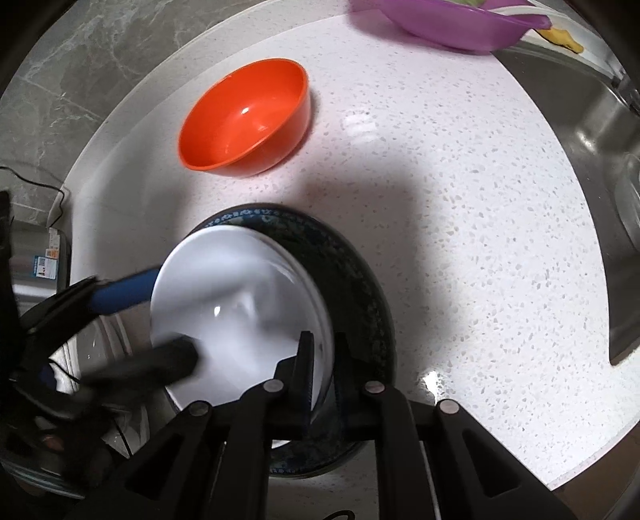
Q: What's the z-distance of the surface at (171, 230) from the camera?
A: roughly 8.0 inches
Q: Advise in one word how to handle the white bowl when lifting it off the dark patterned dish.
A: Gently
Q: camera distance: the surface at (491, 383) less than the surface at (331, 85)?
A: yes
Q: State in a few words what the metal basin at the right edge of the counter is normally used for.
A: Washing dishes
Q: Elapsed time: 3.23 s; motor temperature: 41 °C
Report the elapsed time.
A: The elapsed time is 3.23 s.
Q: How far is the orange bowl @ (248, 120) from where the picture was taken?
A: roughly 7.6 inches
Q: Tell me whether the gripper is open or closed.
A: The gripper looks open, with a gap between its two fingers.
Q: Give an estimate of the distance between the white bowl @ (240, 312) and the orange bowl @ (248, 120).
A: roughly 7.0 inches
